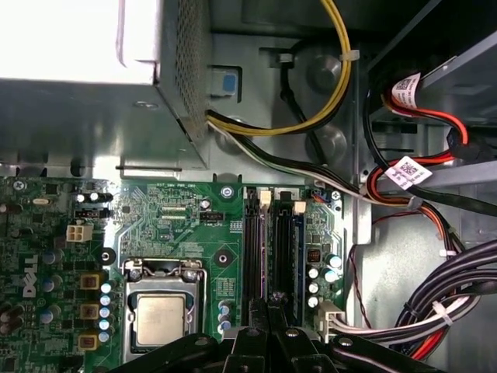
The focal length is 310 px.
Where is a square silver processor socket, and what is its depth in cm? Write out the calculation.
Pixel: (161, 312)
Edges: (135, 320), (185, 320)
Size in the image = 185 - 135 = 50 px
Actual size ≈ 3.1 cm
Depth = focal length * actual size / size in the image = 310 * 3.1 / 50 = 19.2 cm
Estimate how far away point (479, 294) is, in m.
0.148
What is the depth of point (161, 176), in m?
0.204
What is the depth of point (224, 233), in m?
0.203
